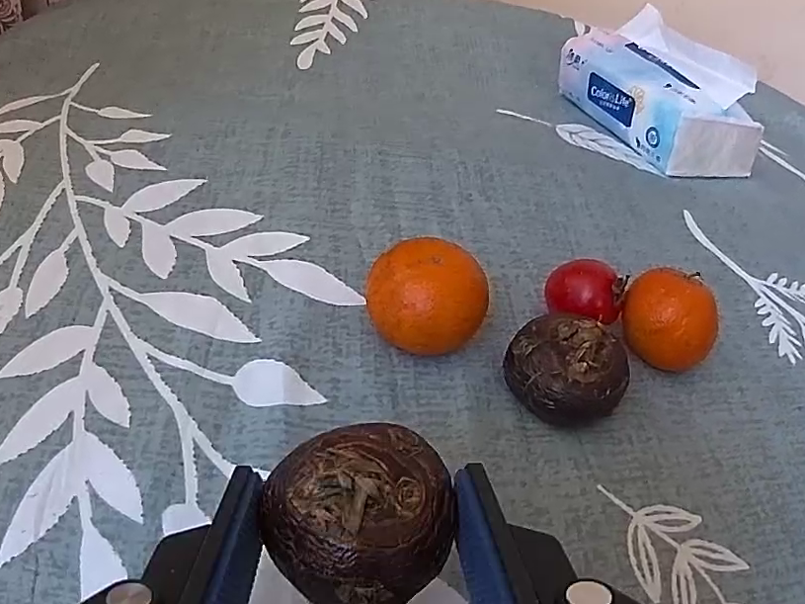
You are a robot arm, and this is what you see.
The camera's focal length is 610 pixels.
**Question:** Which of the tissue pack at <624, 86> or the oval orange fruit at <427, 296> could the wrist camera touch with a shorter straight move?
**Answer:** the oval orange fruit

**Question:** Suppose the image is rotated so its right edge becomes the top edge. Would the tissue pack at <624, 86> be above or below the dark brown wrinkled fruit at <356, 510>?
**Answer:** above

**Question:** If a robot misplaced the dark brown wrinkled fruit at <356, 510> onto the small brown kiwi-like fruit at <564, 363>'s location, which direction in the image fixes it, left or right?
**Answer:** left

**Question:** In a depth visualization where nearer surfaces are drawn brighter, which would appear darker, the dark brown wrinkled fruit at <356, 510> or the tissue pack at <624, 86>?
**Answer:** the tissue pack

